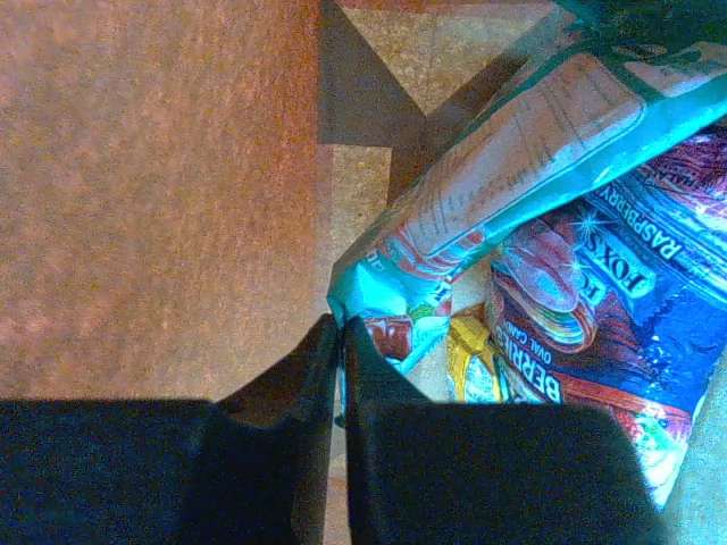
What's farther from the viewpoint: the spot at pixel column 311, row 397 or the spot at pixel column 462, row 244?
The spot at pixel column 462, row 244 is deeper.
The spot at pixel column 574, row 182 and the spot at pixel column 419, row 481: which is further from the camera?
The spot at pixel column 574, row 182 is further.
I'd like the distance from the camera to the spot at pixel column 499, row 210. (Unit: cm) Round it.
The depth is 13 cm.
